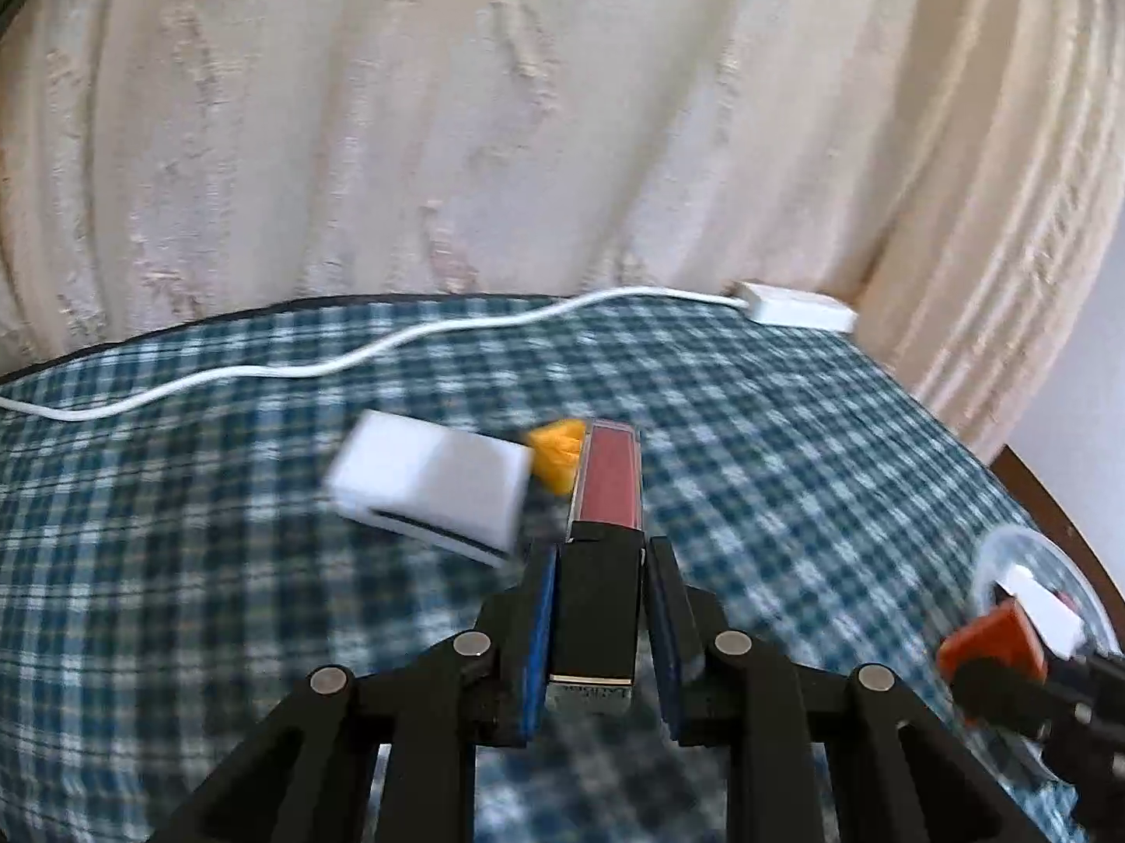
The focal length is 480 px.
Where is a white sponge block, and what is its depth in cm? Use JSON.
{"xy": [429, 484], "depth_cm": 18.7}
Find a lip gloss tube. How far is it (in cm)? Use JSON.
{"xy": [604, 480], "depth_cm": 13.3}
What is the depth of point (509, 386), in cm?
30.4
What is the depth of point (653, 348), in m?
0.387
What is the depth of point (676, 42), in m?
0.259
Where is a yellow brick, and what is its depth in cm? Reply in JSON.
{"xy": [553, 448], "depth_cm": 24.0}
